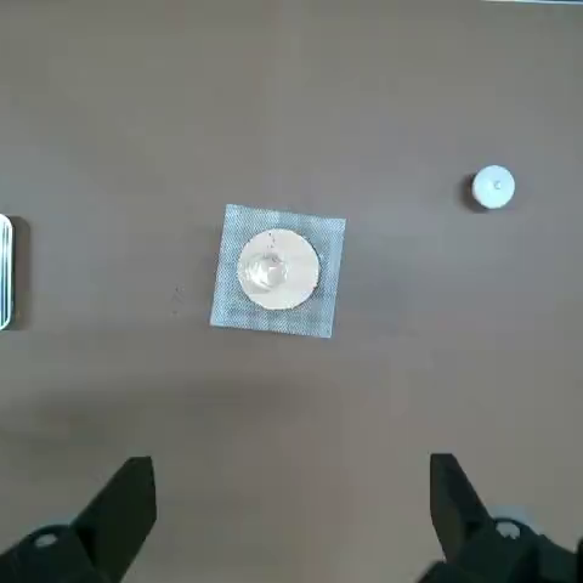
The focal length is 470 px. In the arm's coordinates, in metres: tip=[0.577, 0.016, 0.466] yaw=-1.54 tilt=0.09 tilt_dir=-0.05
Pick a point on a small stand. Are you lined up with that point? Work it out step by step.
Small stand: at (278, 269)
Spot straight below the gripper: (313, 337)
Offset right in the image ≈ -0.034 m
Offset up in the image ≈ 0.072 m
Image right, in the arm's axes = (cos(yaw), sin(yaw)) = (cos(-1.54), sin(-1.54)) = (0.031, -1.000)
Image up, in the arm's axes = (-sin(yaw), cos(yaw)) = (1.000, 0.031)
Move = offset right × image right + offset up × image up = -0.034 × (0.031, -1.000) + 0.072 × (1.000, 0.031) = (0.071, 0.036) m
Target = tip + move = (0.577, 0.016) + (0.071, 0.036) = (0.648, 0.052) m
Length of the move = √(0.071² + 0.036²) = 0.080 m
Lined up (within 0.02 m)? 0.080 ≥ 0.02, so no
